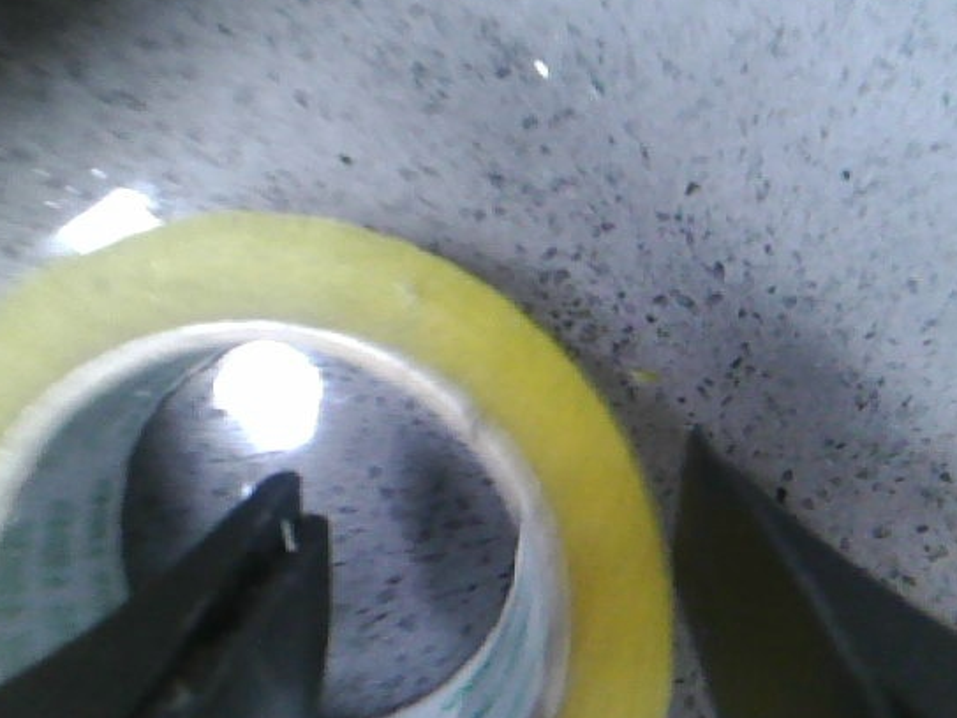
How far off are the gripper fingertips from the tape?
42mm.
